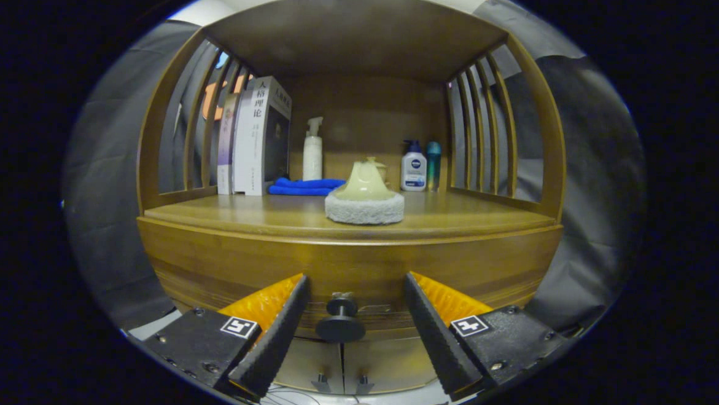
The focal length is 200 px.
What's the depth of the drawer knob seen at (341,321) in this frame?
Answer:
11 cm
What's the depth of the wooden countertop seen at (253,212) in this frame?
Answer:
19 cm
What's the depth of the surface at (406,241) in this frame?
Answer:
14 cm
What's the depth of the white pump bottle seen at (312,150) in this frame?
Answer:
43 cm
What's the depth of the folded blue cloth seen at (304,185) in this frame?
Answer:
35 cm
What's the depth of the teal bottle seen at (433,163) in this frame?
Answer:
47 cm
